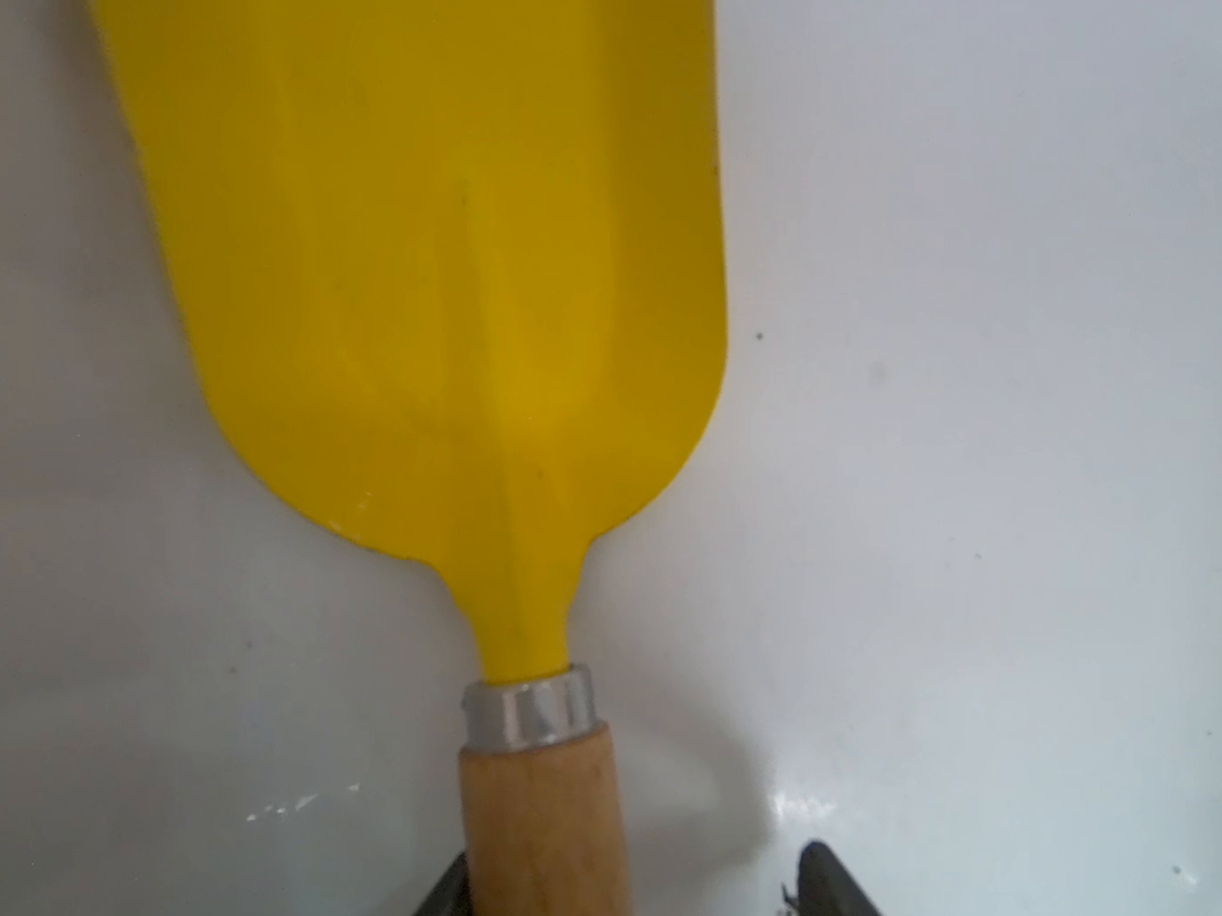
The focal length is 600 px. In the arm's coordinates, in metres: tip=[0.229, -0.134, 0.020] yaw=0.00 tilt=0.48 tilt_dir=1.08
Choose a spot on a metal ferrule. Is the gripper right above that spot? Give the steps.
Metal ferrule: at (533, 714)
Where the gripper would land: (641, 862)
Offset right in the picture: about -0.019 m
Offset up in the picture: about 0.031 m
Picture right, in the arm's axes = (cos(yaw), sin(yaw)) = (cos(0.00), sin(0.00)) = (1.000, 0.000)
Picture up, in the arm's axes = (-sin(yaw), cos(yaw)) = (0.000, 1.000)
Move = offset right * picture right + offset up * picture up = -0.019 * (1.000, 0.000) + 0.031 * (0.000, 1.000) = (-0.019, 0.031) m
Target = tip + move = (0.229, -0.134) + (-0.019, 0.031) = (0.210, -0.103) m
Length of the move = sqrt((-0.019)^2 + 0.031^2) = 0.036 m
Lined up (within 0.02 m)? 0.036 >= 0.02, so no
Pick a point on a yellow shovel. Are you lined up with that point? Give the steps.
Yellow shovel: at (432, 182)
Where the gripper would land: (641, 862)
Offset right in the picture: about -0.030 m
Offset up in the picture: about 0.093 m
Picture right, in the arm's axes = (cos(yaw), sin(yaw)) = (cos(0.00), sin(0.00)) = (1.000, 0.000)
Picture up, in the arm's axes = (-sin(yaw), cos(yaw)) = (0.000, 1.000)
Move = offset right * picture right + offset up * picture up = -0.030 * (1.000, 0.000) + 0.093 * (0.000, 1.000) = (-0.030, 0.093) m
Target = tip + move = (0.229, -0.134) + (-0.030, 0.093) = (0.199, -0.041) m
Length of the move = sqrt((-0.030)^2 + 0.093^2) = 0.098 m
Lined up (within 0.02 m)? 0.098 >= 0.02, so no
